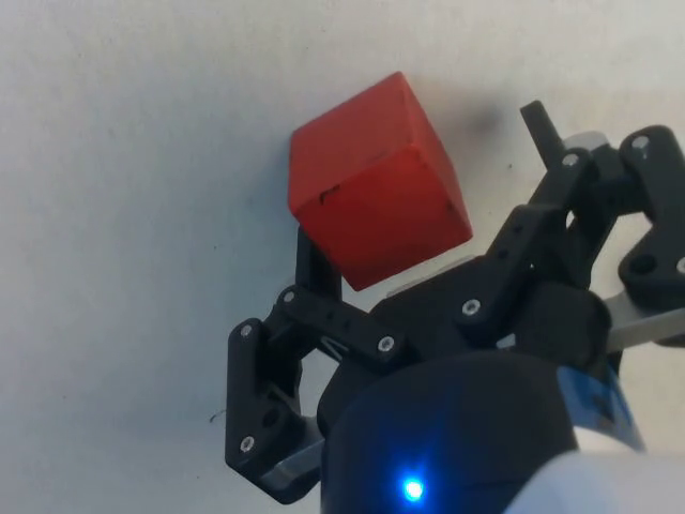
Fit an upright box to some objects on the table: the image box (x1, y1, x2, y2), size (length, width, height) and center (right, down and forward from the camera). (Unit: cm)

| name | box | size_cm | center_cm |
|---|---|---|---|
| red cube | [289, 73, 472, 290] | [5.1, 4.6, 5.3] | [1.3, -3.0, 24.3] |

